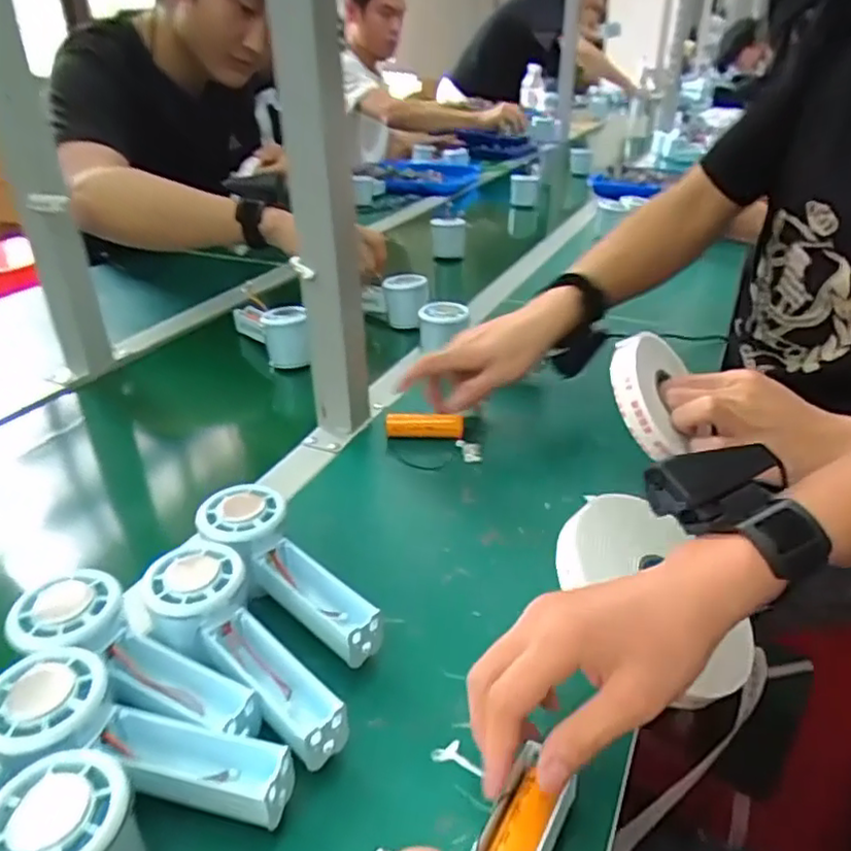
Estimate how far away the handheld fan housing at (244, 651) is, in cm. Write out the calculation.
Edges: (167, 554), (320, 770)
Physical size ~ 14.9 cm
Size in the image = sqrt((320 - 167)**2 + (770 - 554)**2) = 265 px
Focal length ~ 660 px
Depth = focal length * physical size / size in the image = 660 * 14.9 / 265 = 37.1 cm
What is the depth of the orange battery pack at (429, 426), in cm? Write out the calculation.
Edges: (385, 425), (464, 427)
Physical size ~ 7.4 cm
Size in the image = sqrt((464 - 385)**2 + (427 - 425)**2) = 79 px
Depth = focal length * physical size / size in the image = 660 * 7.4 / 79 = 61.8 cm
